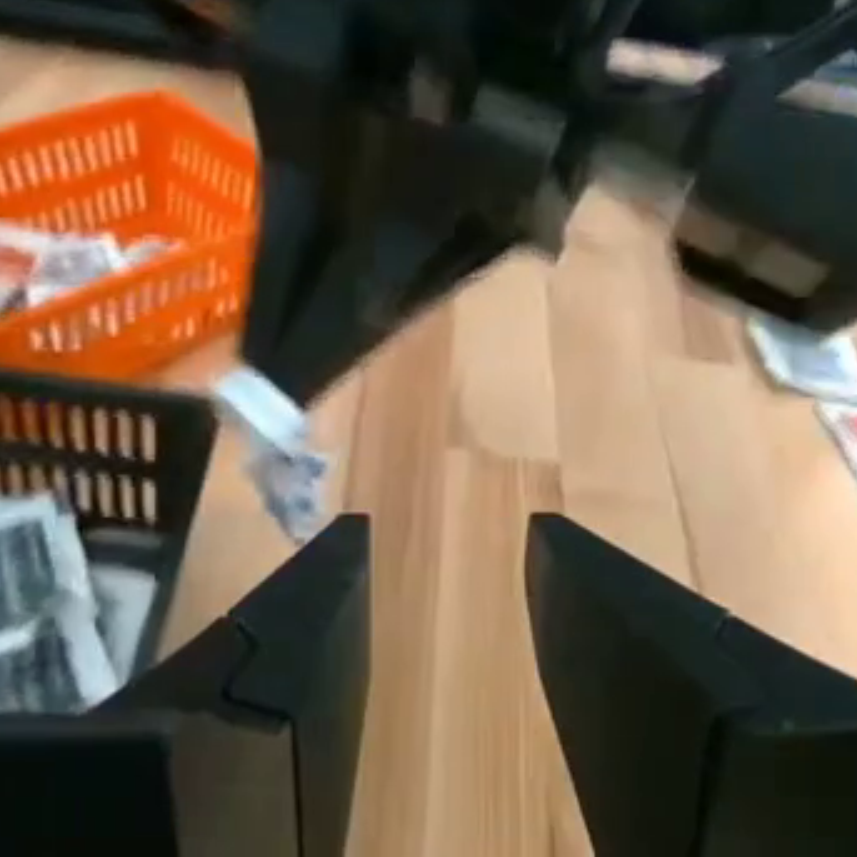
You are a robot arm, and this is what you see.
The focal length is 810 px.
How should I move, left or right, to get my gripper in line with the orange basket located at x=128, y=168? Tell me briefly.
I'm going with left.

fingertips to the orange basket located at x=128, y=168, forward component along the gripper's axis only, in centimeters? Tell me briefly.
29.2 cm or so.

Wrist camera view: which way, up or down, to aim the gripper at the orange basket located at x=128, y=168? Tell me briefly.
Up.

